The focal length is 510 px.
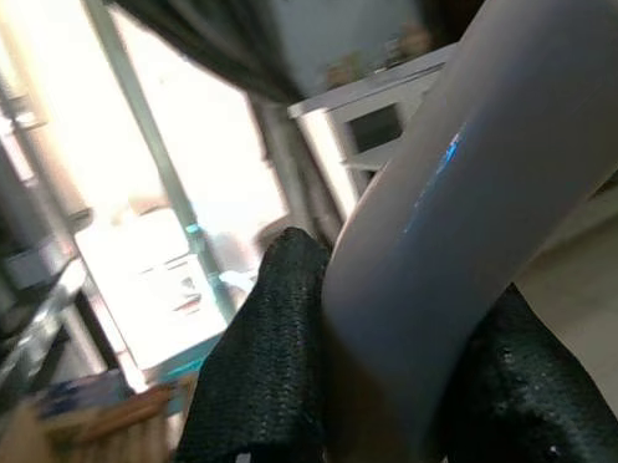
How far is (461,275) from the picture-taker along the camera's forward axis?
0.062 meters

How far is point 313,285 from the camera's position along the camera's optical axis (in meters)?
0.070

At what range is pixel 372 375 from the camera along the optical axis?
67 mm

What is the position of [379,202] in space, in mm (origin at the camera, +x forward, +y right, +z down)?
(66, 9, -4)

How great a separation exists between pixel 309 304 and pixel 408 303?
0.042 feet

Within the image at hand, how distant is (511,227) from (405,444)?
34 millimetres

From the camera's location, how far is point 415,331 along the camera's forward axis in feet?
0.211

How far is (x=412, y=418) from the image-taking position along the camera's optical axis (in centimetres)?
6.9

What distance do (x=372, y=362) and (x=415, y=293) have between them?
11mm

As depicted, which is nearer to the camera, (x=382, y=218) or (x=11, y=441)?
(x=382, y=218)

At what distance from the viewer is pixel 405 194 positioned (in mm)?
63

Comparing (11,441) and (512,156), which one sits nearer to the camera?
(512,156)

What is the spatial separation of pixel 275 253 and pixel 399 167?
0.087 feet

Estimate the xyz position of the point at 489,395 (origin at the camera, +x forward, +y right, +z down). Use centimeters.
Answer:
(5.7, 2.1, 1.9)

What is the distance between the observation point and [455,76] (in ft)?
0.205

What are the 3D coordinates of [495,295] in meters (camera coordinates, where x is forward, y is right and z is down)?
(0.065, 0.024, 0.008)

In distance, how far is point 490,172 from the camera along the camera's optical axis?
5.9 centimetres

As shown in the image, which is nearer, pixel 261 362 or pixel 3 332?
pixel 261 362

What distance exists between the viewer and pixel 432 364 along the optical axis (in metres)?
0.066
